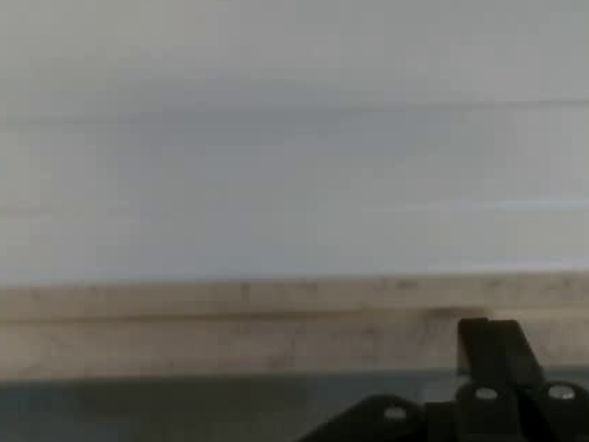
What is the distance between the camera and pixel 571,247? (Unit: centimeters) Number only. 21.5
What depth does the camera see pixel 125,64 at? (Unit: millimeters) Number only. 262
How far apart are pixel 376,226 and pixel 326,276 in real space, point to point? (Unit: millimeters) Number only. 20
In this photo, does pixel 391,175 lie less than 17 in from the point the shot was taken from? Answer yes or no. yes
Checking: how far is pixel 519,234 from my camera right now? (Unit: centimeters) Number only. 21.9
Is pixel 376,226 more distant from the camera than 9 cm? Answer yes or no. yes
